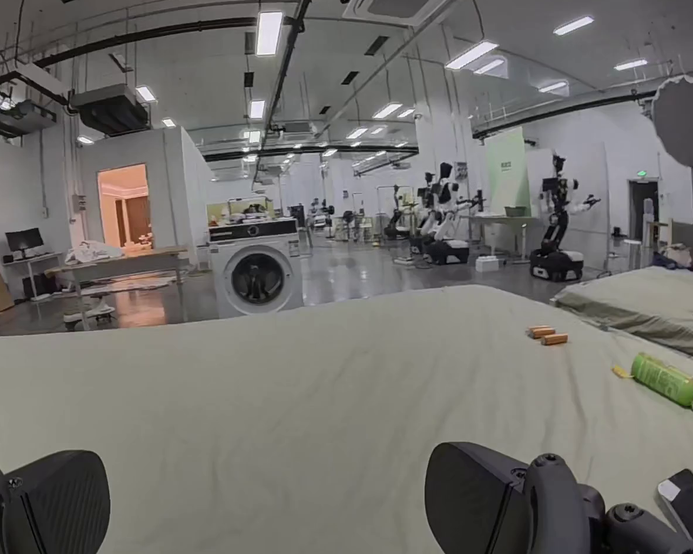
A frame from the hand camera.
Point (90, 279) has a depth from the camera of 1.74 m.
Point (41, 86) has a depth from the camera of 2.89 m.
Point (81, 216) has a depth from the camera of 5.31 m.
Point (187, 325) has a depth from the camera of 0.91 m.
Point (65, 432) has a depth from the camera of 0.35 m.
